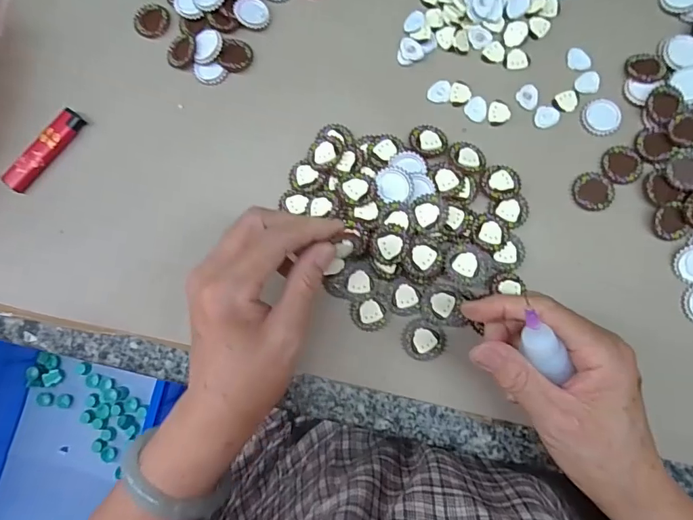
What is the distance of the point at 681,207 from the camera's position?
0.976 feet

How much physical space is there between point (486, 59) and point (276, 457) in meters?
0.368

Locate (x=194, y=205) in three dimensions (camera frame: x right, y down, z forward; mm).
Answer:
(-135, -49, 390)

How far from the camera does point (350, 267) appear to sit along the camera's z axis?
0.312 m

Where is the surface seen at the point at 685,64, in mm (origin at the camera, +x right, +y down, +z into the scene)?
(253, -146, 317)

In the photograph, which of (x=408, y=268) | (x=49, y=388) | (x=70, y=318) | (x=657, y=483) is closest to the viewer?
(x=657, y=483)

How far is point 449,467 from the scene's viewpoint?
0.921ft

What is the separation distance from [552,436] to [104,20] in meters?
0.480

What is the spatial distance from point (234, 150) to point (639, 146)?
337 mm

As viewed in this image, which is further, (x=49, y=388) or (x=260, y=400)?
(x=49, y=388)

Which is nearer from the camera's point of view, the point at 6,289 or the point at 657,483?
the point at 657,483

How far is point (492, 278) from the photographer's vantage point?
0.308 metres

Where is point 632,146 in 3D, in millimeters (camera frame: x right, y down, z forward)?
(212, -85, 317)

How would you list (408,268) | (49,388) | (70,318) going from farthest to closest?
1. (49,388)
2. (70,318)
3. (408,268)

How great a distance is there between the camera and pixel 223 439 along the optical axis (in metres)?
0.244

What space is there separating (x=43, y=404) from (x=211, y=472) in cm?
109.5

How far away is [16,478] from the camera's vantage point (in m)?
1.091

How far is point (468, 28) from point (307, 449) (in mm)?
359

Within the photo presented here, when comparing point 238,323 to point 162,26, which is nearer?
point 238,323

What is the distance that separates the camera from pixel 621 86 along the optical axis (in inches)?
12.81

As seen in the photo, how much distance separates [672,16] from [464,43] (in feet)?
0.538

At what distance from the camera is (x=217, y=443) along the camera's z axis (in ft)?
0.799

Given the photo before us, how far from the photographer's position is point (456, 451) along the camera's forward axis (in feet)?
1.023
